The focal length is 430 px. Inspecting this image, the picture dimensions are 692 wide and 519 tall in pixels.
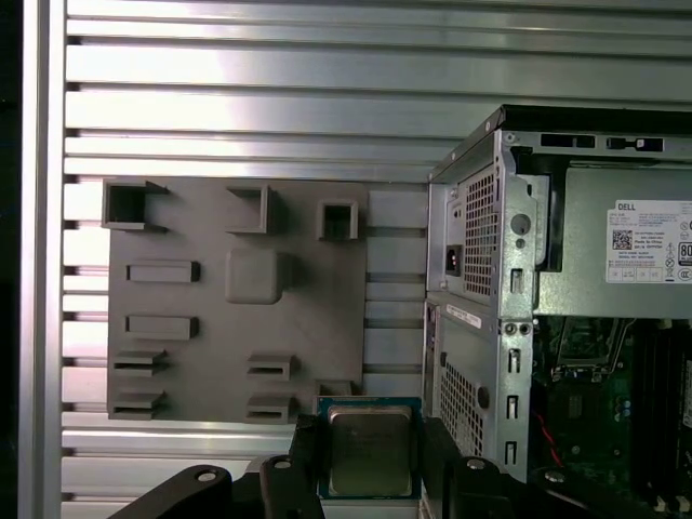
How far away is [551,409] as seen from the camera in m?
0.358

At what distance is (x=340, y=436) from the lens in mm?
151

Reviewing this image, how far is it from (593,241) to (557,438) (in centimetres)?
22.2

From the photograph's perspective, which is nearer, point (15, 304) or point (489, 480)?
point (489, 480)

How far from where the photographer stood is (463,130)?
14.64 inches

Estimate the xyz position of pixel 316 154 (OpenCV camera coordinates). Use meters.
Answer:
(-0.026, -0.096, 0.370)

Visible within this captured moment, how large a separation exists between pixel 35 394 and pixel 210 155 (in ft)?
0.855

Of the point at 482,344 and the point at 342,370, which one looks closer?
the point at 482,344

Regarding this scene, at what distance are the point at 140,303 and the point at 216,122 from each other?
0.168 meters

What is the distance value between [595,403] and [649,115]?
0.254 meters

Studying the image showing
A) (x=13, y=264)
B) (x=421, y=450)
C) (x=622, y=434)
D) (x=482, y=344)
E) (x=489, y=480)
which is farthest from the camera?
(x=13, y=264)

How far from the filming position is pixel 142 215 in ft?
1.184

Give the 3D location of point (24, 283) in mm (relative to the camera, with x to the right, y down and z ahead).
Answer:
(-280, 17, 367)

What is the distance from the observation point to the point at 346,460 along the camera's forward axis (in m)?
0.150

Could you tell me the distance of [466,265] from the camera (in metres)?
0.304

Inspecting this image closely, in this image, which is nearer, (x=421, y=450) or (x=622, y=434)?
(x=421, y=450)

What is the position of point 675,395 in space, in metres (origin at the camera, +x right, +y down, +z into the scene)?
(0.274, 0.109, 0.353)

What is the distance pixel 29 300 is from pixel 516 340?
39.3 cm

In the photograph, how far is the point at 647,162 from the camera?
211 millimetres

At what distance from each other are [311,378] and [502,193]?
0.236 meters

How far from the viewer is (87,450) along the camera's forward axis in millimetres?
372

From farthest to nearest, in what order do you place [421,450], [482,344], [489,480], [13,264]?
[13,264]
[482,344]
[421,450]
[489,480]

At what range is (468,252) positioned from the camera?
0.298m
